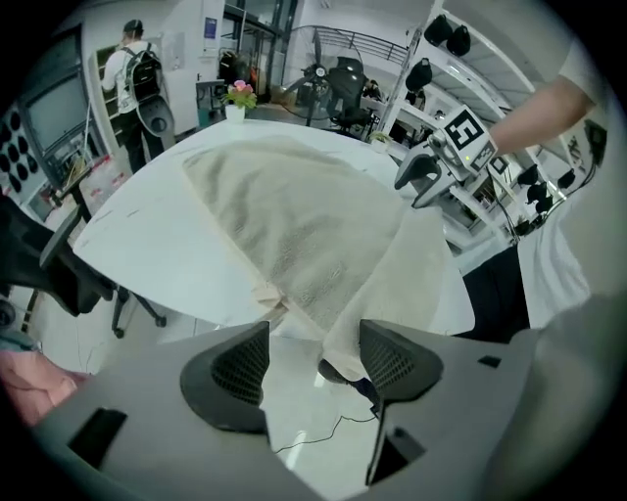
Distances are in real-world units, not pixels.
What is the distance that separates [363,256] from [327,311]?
0.079m

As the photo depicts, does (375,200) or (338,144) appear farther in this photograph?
(338,144)

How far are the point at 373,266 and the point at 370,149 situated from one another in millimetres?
547

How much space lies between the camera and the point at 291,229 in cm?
16.9

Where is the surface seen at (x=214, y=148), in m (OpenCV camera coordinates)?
(-0.233, -0.236, 0.266)

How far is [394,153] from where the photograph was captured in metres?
0.999

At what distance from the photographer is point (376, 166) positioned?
380 mm

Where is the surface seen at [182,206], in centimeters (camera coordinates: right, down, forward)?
(-18.3, -5.9, 16.1)

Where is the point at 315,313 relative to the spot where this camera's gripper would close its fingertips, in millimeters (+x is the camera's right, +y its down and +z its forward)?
(-6, 3, 13)

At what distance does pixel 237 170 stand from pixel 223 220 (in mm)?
117

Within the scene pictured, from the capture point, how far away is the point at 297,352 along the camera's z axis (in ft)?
0.364

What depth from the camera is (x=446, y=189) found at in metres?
0.200

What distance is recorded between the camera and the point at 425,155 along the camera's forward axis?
0.211m

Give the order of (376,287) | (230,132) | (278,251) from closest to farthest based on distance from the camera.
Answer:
(376,287) → (278,251) → (230,132)

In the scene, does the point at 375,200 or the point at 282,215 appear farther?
the point at 375,200

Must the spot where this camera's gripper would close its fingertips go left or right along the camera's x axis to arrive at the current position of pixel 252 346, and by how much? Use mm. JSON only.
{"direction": "left", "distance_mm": 39}

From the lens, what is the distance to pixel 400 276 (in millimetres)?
140

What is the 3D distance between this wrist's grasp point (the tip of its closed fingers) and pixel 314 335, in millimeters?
24

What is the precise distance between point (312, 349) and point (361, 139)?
261.0 cm

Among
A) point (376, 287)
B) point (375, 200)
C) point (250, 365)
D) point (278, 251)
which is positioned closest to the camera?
point (250, 365)

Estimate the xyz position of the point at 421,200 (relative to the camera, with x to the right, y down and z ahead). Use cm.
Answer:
(20.5, -9.4, 23.8)

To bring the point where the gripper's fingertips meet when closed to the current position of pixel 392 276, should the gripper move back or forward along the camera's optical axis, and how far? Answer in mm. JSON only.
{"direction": "forward", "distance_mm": 24}

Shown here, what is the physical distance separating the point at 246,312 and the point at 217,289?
36mm

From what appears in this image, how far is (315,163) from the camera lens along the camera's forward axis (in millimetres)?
287

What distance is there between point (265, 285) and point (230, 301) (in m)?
0.034

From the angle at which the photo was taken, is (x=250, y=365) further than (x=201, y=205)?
No

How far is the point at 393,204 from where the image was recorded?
258mm
